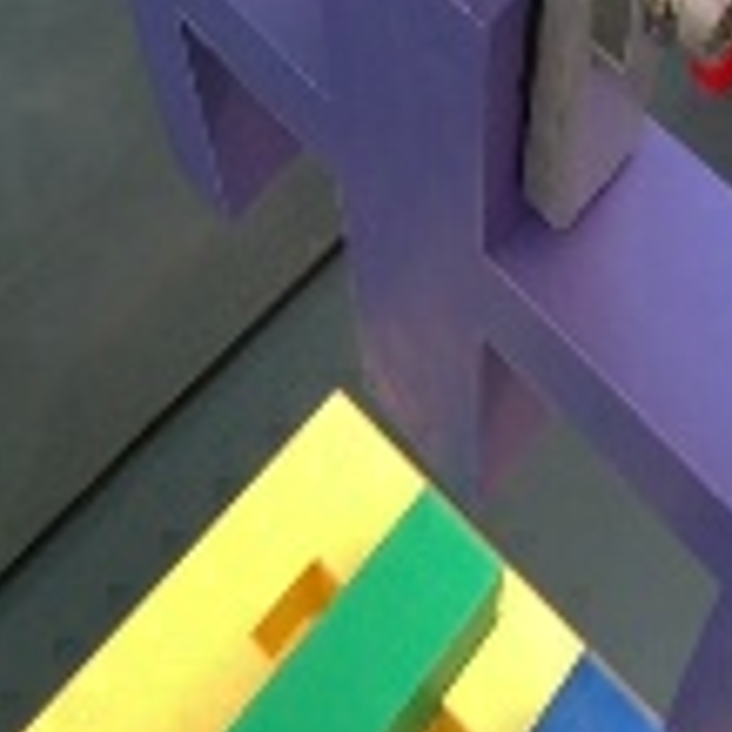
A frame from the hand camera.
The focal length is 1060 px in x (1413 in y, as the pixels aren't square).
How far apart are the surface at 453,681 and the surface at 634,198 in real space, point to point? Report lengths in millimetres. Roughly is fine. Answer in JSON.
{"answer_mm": 241}
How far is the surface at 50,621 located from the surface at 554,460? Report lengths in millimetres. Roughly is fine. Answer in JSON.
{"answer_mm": 225}
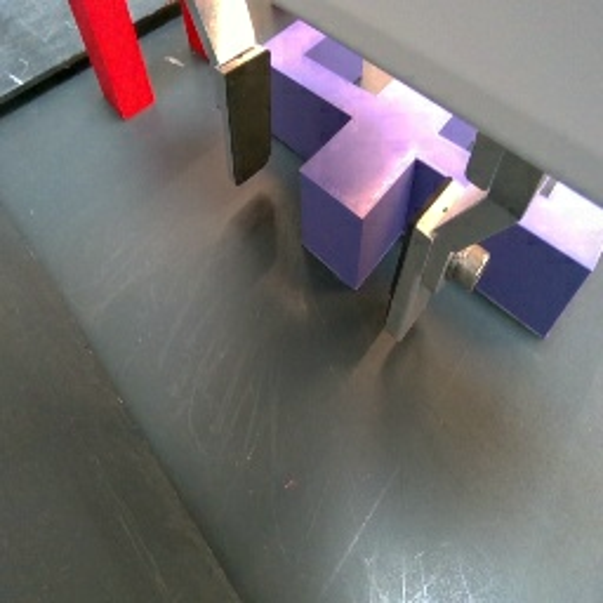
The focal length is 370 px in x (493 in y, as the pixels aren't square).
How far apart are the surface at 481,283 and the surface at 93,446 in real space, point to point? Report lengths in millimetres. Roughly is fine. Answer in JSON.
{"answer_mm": 141}
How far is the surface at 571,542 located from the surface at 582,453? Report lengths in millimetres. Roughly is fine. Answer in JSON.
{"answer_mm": 23}
